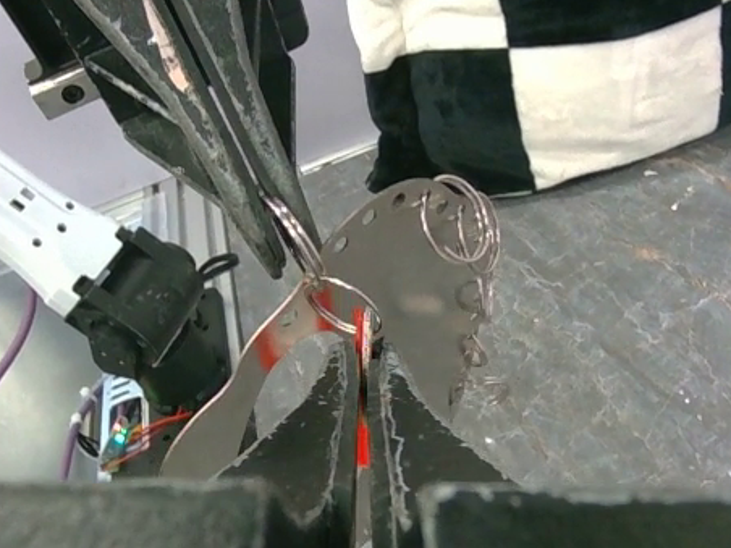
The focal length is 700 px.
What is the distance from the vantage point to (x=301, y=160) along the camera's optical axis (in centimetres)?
82.3

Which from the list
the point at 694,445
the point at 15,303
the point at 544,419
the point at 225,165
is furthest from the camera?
the point at 15,303

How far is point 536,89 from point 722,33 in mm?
143

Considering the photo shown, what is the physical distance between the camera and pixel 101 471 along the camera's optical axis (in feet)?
1.783

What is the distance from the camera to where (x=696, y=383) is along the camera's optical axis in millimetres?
460

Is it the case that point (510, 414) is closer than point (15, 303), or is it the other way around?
point (510, 414)

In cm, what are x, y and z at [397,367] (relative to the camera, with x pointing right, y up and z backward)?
(0.6, -1.7, -12.8)

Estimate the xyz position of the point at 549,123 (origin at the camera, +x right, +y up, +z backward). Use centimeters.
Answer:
(15.0, 12.3, -56.9)

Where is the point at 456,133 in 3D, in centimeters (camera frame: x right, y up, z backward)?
(7.9, 12.1, -60.4)

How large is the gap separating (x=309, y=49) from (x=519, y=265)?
1.129ft

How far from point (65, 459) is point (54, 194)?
0.226 metres

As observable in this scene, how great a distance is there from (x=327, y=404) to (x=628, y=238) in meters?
0.505

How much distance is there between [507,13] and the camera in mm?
527

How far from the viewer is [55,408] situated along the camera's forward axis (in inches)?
23.98

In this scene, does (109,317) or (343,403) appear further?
(109,317)

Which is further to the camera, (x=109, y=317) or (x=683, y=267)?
(x=683, y=267)

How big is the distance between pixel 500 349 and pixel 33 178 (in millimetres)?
346

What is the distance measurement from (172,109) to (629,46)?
0.466 m

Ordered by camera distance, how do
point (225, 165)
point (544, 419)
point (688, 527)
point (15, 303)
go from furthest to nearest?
1. point (15, 303)
2. point (544, 419)
3. point (225, 165)
4. point (688, 527)

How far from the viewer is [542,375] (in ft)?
1.629

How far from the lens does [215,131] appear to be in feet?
0.466

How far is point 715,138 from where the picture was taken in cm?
60.9

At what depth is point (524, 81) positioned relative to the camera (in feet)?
1.814
